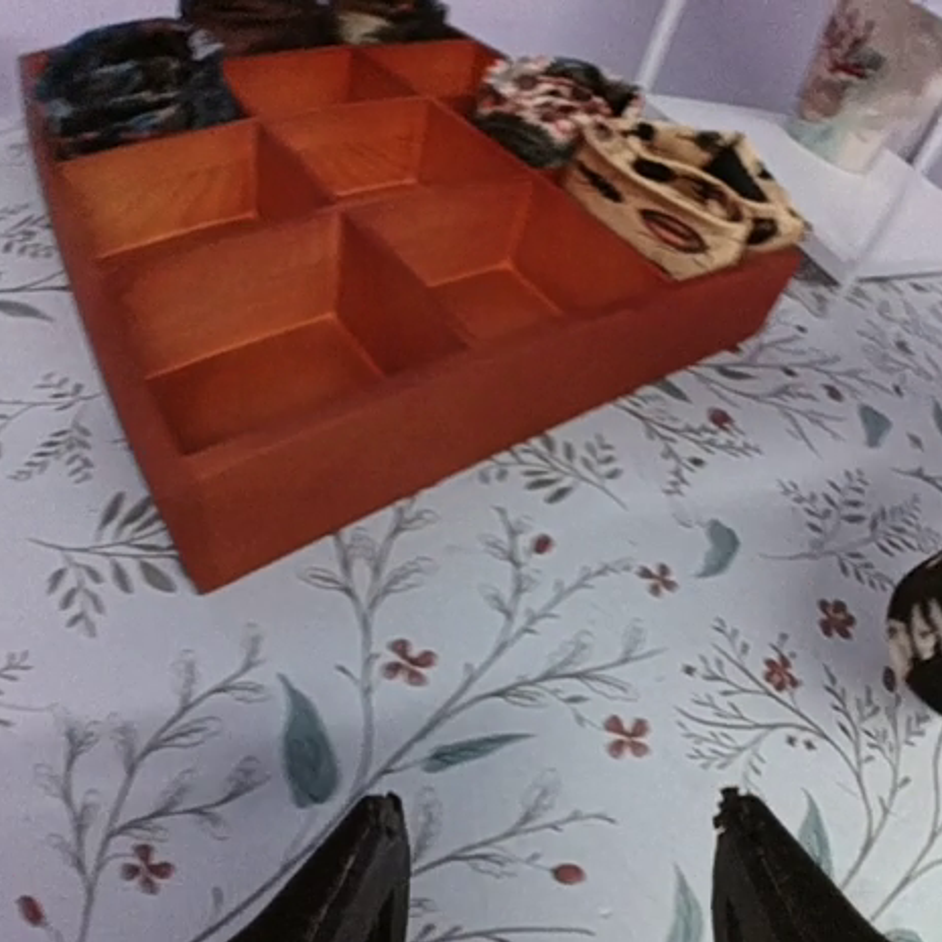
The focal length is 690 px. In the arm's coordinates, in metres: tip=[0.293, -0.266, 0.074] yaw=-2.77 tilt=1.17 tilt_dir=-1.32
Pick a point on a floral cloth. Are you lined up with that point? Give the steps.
Floral cloth: pixel (616, 624)
Where the gripper would land, going straight down: (475, 881)
Error right in the picture ≈ 0.038 m
Error up in the picture ≈ 0.078 m
Picture right, in the arm's axes = (cos(yaw), sin(yaw)) = (cos(-2.77), sin(-2.77)) = (-0.932, -0.363)
Picture up, in the arm's axes = (-sin(yaw), cos(yaw)) = (0.363, -0.932)
Move = error right * picture right + error up * picture up = 0.038 * (-0.932, -0.363) + 0.078 * (0.363, -0.932) = (-0.007, -0.086) m
Target = tip + move = (0.293, -0.266) + (-0.007, -0.086) = (0.286, -0.352) m
Distance to move = sqrt((-0.007)^2 + (-0.086)^2) = 0.086 m
Lined up (within 0.02 m)? 0.086 >= 0.02, so no
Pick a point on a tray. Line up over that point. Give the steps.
Tray: pixel (335, 295)
Where the gripper would land, going straight down: (475, 881)
Error right in the picture ≈ -0.070 m
Error up in the picture ≈ 0.184 m
Picture right, in the arm's axes = (cos(yaw), sin(yaw)) = (cos(-2.77), sin(-2.77)) = (-0.932, -0.363)
Picture up, in the arm's axes = (-sin(yaw), cos(yaw)) = (0.363, -0.932)
Move = error right * picture right + error up * picture up = -0.070 * (-0.932, -0.363) + 0.184 * (0.363, -0.932) = (0.132, -0.146) m
Target = tip + move = (0.293, -0.266) + (0.132, -0.146) = (0.425, -0.412) m
Distance to move = sqrt(0.132^2 + (-0.146)^2) = 0.197 m
Lined up to begin with (within 0.02 m)? 0.197 >= 0.02, so no
